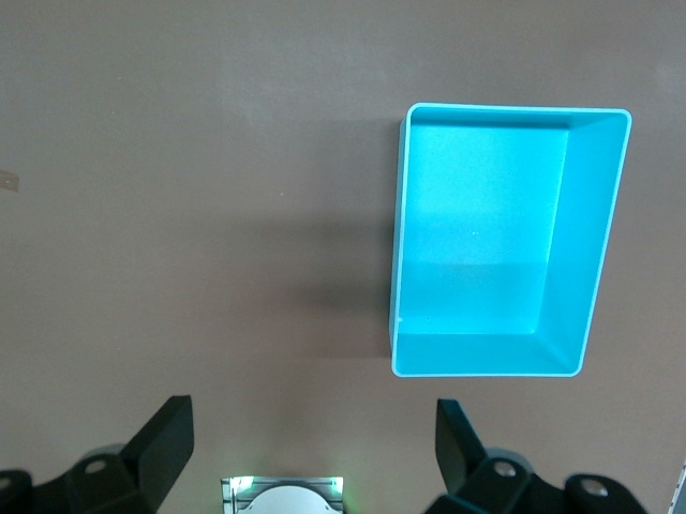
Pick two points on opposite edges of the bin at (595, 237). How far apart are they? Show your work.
True size ≈ 24.6 cm
Opposite edges: (395, 237), (606, 248)
Size in the image = √((606 − 395)² + (248 − 237)²) = 211 px
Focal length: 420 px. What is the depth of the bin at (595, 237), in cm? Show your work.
Distance = focal length × true size ÷ size in the image = 420 × 24.6 ÷ 211 = 49.0 cm
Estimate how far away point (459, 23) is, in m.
0.495
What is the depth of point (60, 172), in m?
0.529
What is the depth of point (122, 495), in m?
0.095
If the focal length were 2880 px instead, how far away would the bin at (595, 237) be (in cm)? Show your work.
Distance = focal length × true size ÷ size in the image = 2880 × 24.6 ÷ 211 = 335.8 cm
